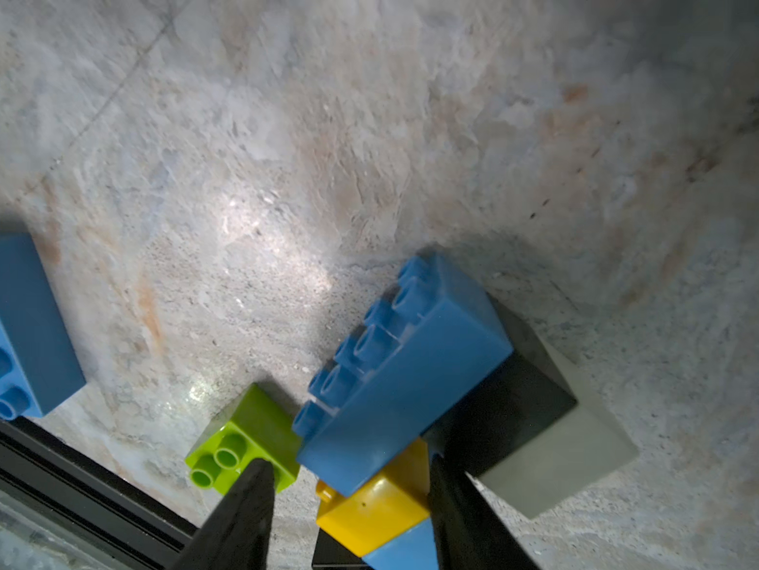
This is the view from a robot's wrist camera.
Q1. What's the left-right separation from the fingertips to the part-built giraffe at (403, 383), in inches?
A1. 0.6 in right

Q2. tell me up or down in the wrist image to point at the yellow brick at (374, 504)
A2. down

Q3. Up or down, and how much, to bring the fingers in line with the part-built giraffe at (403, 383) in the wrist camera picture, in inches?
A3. 1.1 in up

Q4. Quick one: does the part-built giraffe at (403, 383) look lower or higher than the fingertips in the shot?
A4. higher

